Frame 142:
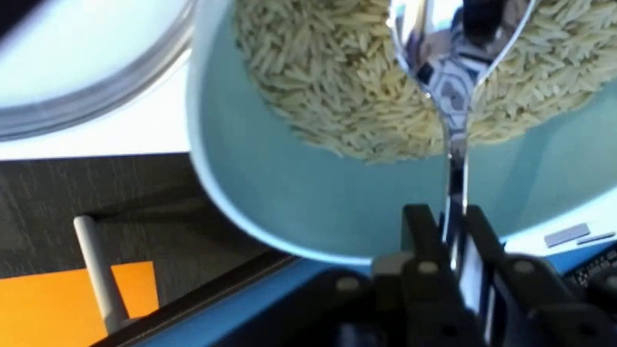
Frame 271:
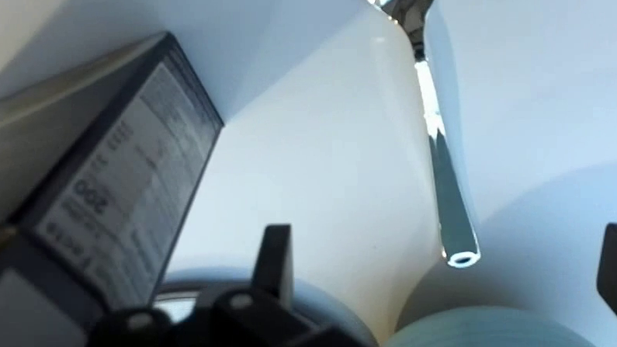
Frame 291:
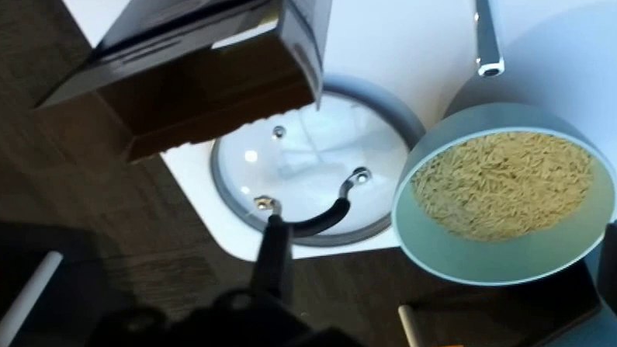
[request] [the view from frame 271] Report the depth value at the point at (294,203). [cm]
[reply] It's about 25.9 centimeters away.
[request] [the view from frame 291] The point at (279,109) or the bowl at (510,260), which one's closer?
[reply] The point at (279,109) is closer.
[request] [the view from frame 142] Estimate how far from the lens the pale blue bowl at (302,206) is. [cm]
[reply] Somewhere near 17.0 centimeters.
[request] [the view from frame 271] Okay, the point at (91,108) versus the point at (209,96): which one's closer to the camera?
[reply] The point at (91,108).
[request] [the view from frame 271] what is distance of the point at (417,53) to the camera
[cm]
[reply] Maybe 21.2 centimeters.
